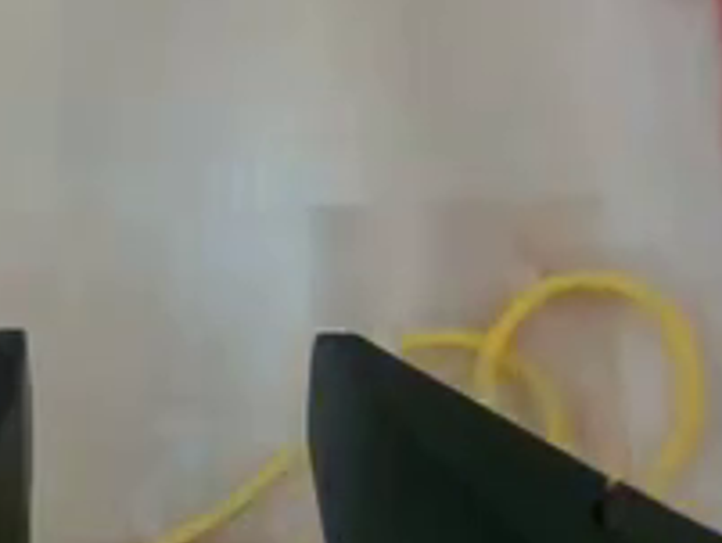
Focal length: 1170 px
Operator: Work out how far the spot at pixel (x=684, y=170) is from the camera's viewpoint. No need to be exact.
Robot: 7 inches
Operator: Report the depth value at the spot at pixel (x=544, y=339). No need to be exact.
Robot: 7 inches
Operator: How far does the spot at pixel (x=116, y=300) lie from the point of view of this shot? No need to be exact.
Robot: 7 inches
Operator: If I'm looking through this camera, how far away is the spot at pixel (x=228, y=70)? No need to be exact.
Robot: 7 inches
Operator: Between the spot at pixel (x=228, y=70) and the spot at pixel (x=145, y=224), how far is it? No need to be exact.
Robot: 1 inch
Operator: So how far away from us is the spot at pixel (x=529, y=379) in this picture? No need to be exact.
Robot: 7 inches
